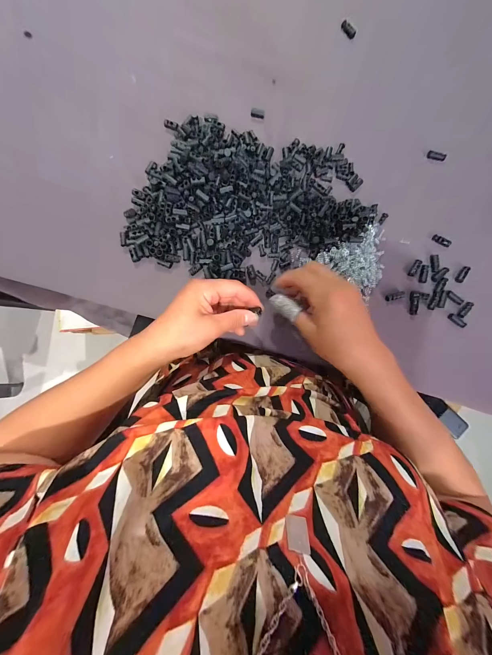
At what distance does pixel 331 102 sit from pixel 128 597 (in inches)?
29.24

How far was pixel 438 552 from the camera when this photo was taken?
0.564 ft

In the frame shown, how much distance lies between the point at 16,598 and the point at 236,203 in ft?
1.23

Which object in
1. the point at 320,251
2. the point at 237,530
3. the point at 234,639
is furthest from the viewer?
the point at 320,251

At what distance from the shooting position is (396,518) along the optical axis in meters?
0.18

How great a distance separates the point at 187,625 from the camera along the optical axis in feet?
0.39

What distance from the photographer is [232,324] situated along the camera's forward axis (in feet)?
0.85

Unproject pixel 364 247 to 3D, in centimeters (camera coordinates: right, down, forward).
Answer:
(16.2, -10.8, 32.4)

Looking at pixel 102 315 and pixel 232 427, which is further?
pixel 102 315

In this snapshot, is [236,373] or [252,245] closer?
[236,373]

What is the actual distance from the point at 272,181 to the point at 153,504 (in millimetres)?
366

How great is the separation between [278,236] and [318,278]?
0.13 metres

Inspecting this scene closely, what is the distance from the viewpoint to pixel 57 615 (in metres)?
0.10

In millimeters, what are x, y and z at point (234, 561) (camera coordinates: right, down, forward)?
(-7, 141, 144)

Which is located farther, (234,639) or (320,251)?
(320,251)

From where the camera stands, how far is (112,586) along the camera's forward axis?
0.12 metres

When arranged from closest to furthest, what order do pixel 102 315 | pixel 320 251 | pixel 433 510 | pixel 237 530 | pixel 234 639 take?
pixel 234 639, pixel 237 530, pixel 433 510, pixel 320 251, pixel 102 315

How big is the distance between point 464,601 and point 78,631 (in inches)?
8.84

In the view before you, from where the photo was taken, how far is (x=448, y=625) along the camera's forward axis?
0.468 ft

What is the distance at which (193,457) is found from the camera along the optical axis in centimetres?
17.9

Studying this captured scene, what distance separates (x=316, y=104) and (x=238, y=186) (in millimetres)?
368

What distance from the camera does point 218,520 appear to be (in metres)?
0.16

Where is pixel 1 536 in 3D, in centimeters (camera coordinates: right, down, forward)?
(-14.9, 12.7, 14.4)
